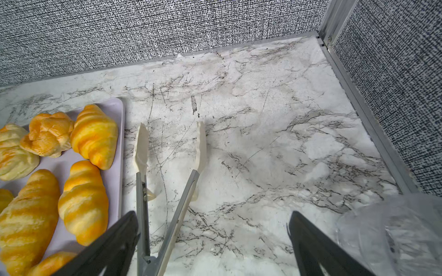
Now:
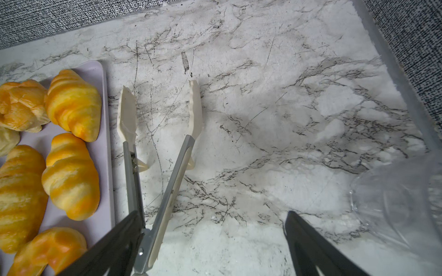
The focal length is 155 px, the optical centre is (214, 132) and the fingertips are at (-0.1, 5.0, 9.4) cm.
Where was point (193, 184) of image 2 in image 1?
[195, 215]
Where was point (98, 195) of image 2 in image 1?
[107, 221]
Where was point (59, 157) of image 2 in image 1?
[77, 183]
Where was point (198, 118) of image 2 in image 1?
[203, 154]
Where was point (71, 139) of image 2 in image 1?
[89, 166]
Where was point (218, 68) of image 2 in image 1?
[221, 111]
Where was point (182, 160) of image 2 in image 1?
[188, 192]
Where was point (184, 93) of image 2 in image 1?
[192, 130]
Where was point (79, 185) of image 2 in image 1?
[92, 211]
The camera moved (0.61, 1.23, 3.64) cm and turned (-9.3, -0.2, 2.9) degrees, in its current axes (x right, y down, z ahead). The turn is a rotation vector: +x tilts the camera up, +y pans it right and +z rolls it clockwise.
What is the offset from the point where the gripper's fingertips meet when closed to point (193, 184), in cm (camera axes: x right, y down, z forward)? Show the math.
Match in image 1: (195, 215)
Lens distortion: small
Without the rotation = (195, 215) rotated by (9.3, 0.2, -2.9) degrees = (200, 186)
Disparity in x = 200 - 193 = 7 px, too small to triangulate
Depth by eye ≈ 21.0 cm
Right of the camera ≈ -2.9 cm
Down from the camera ≈ 6.6 cm
Offset = (right, down, depth) - fingertips = (-2.9, 6.6, 21.0) - (-0.1, 5.0, 9.4) = (-2.8, 1.6, 11.6) cm
Between the fingers? no
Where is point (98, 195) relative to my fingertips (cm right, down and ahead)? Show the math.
Match in image 1: (107, 221)
Lens distortion: small, but non-square pixels can throw off triangulation
Depth by eye ≈ 21.8 cm
Right of the camera ≈ -16.3 cm
Down from the camera ≈ 8.3 cm
Offset = (right, down, depth) - fingertips = (-16.3, 8.3, 21.8) - (-0.1, 5.0, 9.4) = (-16.2, 3.3, 12.4) cm
Between the fingers? no
